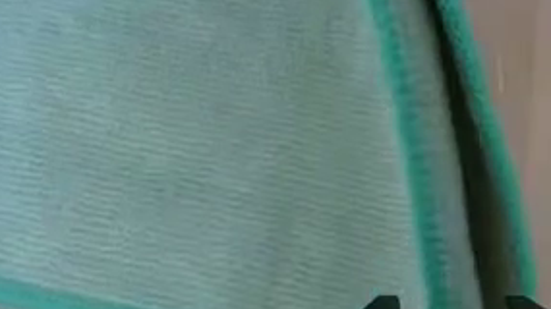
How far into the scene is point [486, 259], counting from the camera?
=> It's roughly 15.2 cm from the lens.
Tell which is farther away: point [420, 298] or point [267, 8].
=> I think point [267, 8].
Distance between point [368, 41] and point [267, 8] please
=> approx 2.9 cm
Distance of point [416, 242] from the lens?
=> Somewhere near 15.7 cm.
